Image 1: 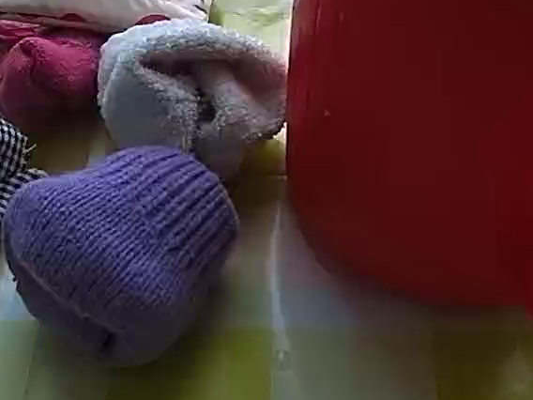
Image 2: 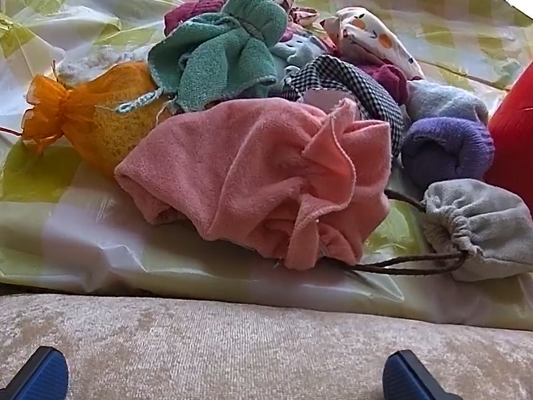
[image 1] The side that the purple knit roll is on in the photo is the left.
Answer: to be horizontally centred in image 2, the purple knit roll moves left.
